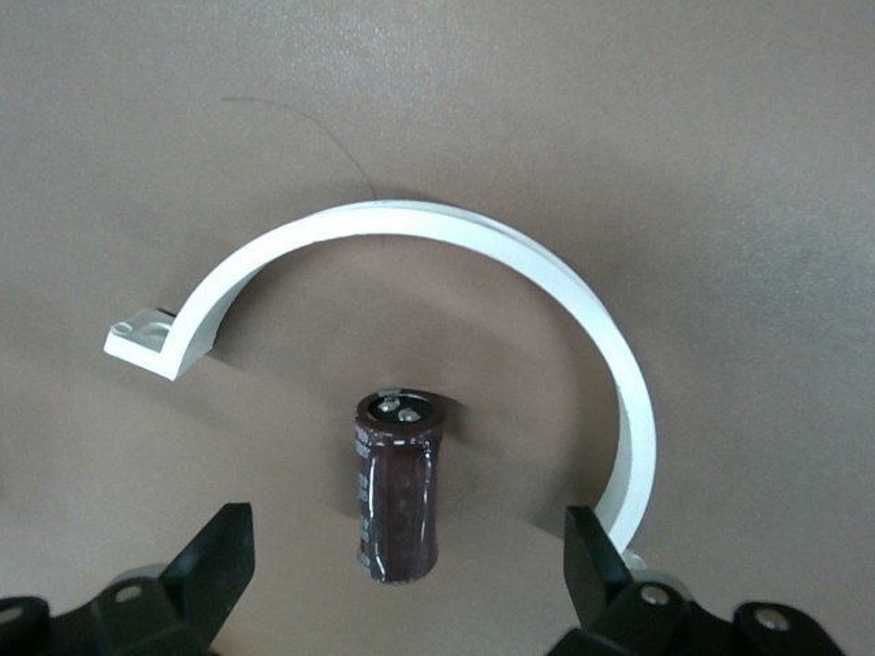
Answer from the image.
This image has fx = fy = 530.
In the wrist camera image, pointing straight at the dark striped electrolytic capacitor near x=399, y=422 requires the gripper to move up.
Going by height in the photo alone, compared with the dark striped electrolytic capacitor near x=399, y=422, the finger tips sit lower.
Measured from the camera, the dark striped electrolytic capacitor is 17 cm away.
